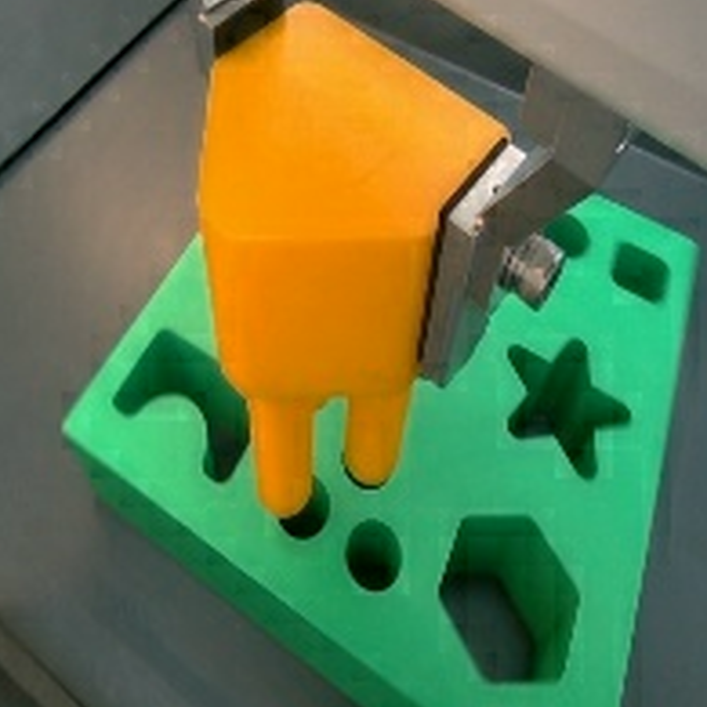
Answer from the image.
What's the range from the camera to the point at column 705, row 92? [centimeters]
The camera is 6.3 centimeters from the point at column 705, row 92.
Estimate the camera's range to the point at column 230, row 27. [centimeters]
About 13.1 centimeters.
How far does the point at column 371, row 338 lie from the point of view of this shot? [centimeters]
Roughly 12.4 centimeters from the viewpoint.
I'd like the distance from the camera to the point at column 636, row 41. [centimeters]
6.5 centimeters or so.
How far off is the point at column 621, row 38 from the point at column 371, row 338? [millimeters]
The distance is about 68 millimeters.
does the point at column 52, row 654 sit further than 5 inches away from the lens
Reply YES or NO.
YES.
